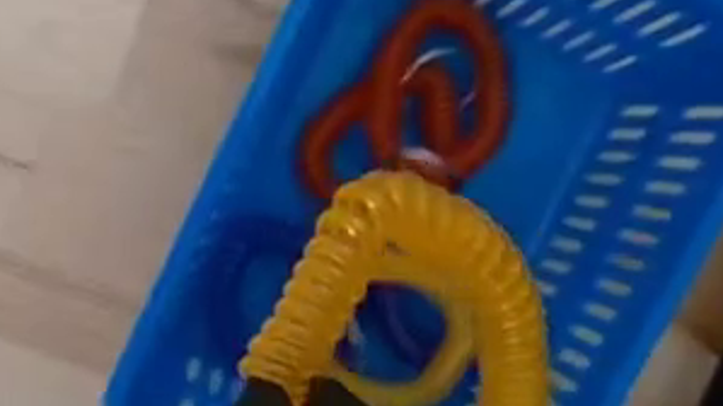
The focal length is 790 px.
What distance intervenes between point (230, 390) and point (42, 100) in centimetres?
10.1

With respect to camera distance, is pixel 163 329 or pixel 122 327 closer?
pixel 163 329

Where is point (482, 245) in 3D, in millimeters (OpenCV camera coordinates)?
(18, 7, 124)

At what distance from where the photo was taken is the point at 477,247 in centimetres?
12.4

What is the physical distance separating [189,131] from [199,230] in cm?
6.9

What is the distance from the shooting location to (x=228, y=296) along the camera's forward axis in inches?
9.12

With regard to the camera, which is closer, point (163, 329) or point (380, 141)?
point (163, 329)

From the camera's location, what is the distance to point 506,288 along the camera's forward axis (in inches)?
4.96

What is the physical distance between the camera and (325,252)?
11.5 centimetres

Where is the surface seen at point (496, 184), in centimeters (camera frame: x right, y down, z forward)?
(3.9, -0.5, 24.8)

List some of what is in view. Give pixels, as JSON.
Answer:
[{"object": "blue mesh basket", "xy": [661, 37]}]

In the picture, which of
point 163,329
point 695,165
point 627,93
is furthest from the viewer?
point 627,93

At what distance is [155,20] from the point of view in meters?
0.228

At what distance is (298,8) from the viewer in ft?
0.581

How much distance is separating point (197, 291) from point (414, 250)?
100mm

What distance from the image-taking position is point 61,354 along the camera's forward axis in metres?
0.228

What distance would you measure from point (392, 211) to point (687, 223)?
115 millimetres

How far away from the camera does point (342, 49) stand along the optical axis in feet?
0.773
